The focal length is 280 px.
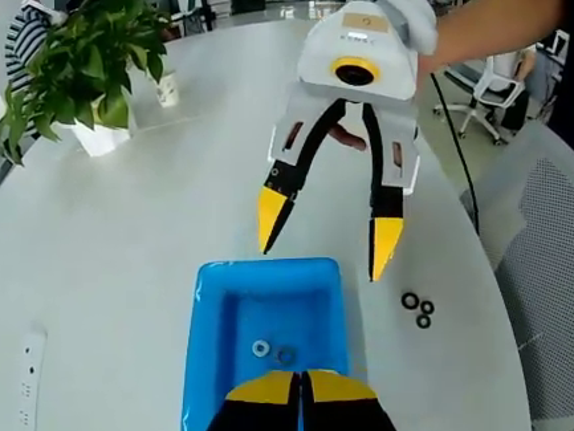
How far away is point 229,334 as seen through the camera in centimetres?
24.2

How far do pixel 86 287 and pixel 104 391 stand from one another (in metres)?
0.143

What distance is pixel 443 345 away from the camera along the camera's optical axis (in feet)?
0.705

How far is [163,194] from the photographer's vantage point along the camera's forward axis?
15.20 inches

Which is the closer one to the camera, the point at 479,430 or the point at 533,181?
the point at 479,430

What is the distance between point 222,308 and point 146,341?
93 mm

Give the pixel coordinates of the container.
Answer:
(218, 310)

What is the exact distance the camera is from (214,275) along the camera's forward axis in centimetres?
24.1

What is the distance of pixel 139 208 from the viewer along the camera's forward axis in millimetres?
371

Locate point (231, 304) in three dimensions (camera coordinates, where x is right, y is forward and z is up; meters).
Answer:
(-0.056, 0.262, -0.087)

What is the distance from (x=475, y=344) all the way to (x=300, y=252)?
0.212m

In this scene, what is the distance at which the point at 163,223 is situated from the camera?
347mm

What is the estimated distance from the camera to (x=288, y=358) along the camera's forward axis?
22.3cm

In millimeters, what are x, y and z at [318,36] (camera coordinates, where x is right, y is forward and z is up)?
(16, 133, 101)

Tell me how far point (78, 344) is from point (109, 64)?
0.438 m

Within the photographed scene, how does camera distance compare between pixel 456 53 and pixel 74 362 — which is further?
pixel 74 362

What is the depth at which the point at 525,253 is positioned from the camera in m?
0.242

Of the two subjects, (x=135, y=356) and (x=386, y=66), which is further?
(x=135, y=356)
